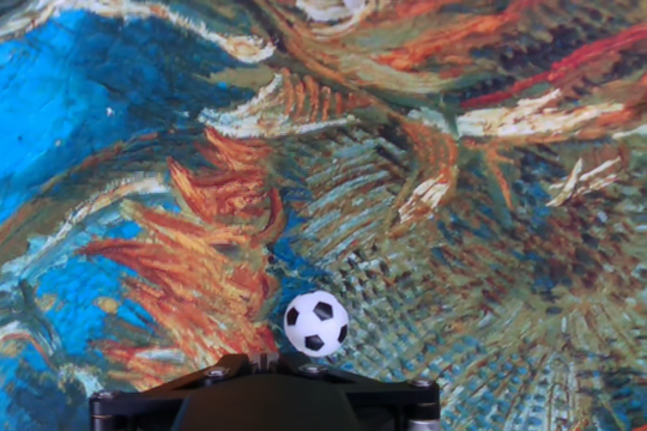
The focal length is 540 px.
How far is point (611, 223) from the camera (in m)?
0.314
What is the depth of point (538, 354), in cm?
31.7
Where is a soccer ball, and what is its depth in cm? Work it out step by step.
Pixel: (315, 313)
Edges: (284, 323), (346, 323)
Apparent span = 346 - 284 = 62 px
Actual span ~ 3.3 cm
Depth = focal length * actual span / apparent span = 540 * 3.3 / 62 = 28.7 cm
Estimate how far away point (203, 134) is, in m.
0.316
